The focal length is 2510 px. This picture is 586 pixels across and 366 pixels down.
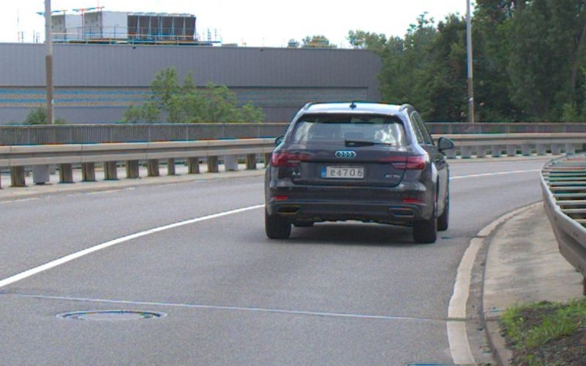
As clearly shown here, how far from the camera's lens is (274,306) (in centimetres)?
1830

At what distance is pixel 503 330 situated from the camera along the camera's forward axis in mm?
16568

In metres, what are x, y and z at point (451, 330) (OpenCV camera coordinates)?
(1.05, 0.97, 16.71)

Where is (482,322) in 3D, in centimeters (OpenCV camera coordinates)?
(129, 95, 1722)

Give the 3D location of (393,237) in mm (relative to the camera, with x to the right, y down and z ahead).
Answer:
(1054, 562, 26321)

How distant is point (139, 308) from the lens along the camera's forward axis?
18.3m

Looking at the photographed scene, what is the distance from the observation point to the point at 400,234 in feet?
87.4

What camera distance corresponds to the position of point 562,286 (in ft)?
61.2

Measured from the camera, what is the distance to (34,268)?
2173cm

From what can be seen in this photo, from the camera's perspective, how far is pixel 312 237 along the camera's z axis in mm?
25954

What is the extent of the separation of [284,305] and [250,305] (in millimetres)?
251

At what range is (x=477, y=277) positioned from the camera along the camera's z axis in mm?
20588

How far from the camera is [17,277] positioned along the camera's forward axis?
2080cm
